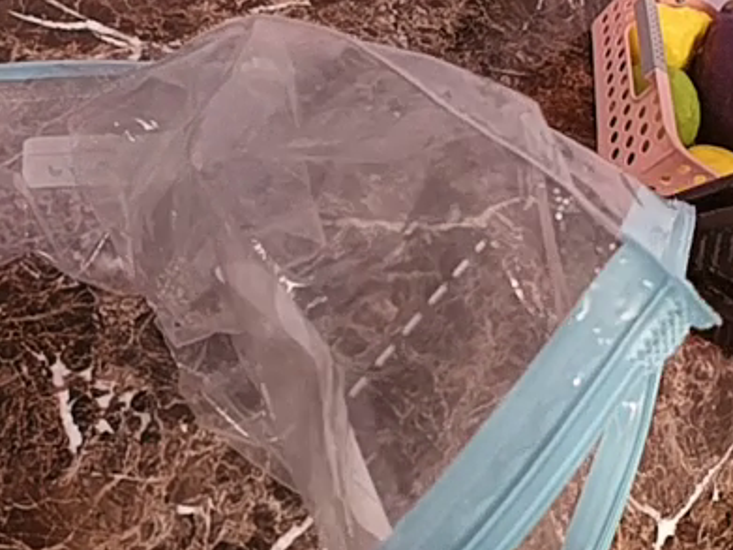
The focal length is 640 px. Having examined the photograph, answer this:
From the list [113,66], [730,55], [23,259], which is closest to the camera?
[23,259]

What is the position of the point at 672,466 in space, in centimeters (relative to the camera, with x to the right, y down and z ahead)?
(19.0, 11.6, 35.5)

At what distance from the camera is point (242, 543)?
9.77 inches

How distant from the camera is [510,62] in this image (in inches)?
17.06

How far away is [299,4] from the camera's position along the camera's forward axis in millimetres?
376

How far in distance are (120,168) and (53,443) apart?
5.07 inches

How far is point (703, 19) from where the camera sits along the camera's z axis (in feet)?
1.452

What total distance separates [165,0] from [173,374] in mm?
217

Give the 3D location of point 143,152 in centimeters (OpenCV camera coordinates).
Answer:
(-10.5, -5.9, 28.9)

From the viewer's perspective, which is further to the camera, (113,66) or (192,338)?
(113,66)

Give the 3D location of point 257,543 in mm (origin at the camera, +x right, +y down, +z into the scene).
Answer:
(-46, 112, 251)

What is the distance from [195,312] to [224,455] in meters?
0.063

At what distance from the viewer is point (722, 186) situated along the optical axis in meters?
0.136

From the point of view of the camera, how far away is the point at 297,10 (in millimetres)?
373

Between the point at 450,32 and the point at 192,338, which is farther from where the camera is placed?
the point at 450,32

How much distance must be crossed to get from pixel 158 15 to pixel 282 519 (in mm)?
274

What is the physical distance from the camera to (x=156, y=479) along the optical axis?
0.802ft

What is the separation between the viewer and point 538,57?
45.0 cm

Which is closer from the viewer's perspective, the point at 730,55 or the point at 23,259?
the point at 23,259

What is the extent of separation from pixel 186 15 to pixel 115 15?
0.135ft

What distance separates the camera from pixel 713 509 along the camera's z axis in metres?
0.358

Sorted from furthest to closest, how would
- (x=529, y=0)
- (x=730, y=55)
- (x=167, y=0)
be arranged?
(x=529, y=0) > (x=730, y=55) > (x=167, y=0)

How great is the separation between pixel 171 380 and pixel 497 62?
307 millimetres
